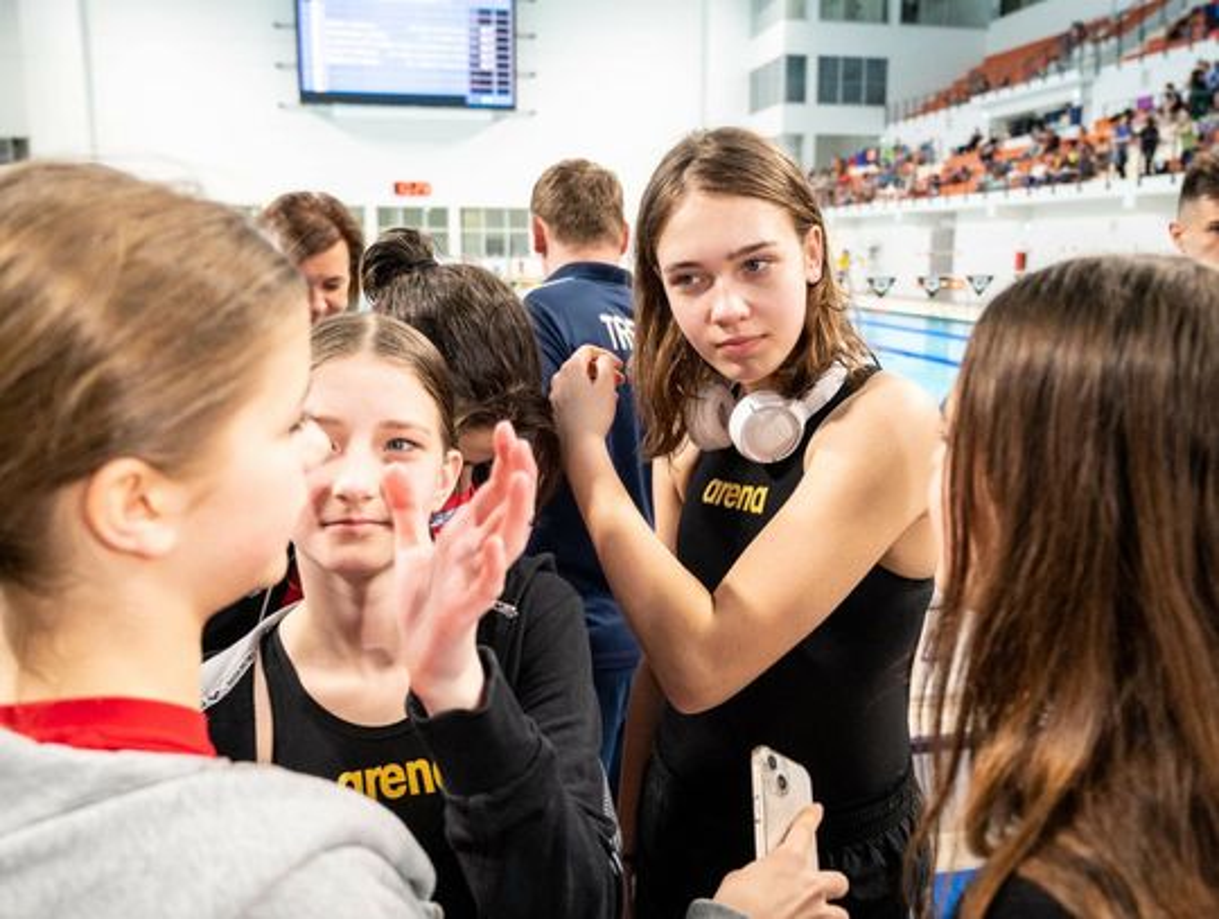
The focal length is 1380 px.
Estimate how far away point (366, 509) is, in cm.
114.7
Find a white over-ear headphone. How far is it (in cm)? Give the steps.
Location: (757, 418)
Opposite edges: (689, 432), (845, 380)
Span in the image = sqrt((845 - 689)^2 + (432 - 380)^2) = 164 px
Physical span ≈ 15.9 cm
Depth = focal length * physical span / span in the image = 1380 * 15.9 / 164 = 133.8 cm
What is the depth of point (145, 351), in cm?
85.9
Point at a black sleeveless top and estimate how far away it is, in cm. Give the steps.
Location: (807, 680)
Opposite edges: (757, 464), (829, 843)
Span in the image = sqrt((829 - 757)^2 + (843 - 464)^2) = 386 px
Physical span ≈ 37.6 cm
Depth = focal length * physical span / span in the image = 1380 * 37.6 / 386 = 134.4 cm
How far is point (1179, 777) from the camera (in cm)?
91.9
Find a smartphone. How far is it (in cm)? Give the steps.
Location: (777, 798)
Opposite edges: (777, 753), (777, 843)
Span in the image = 843 - 753 = 90 px
Physical span ≈ 8.0 cm
Depth = focal length * physical span / span in the image = 1380 * 8.0 / 90 = 122.7 cm
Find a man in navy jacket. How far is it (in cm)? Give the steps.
Location: (560, 333)
Opposite edges: (574, 161), (615, 784)
Span in the image = sqrt((615 - 574)^2 + (784 - 161)^2) = 624 px
Physical span ≈ 101.2 cm
Depth = focal length * physical span / span in the image = 1380 * 101.2 / 624 = 223.8 cm
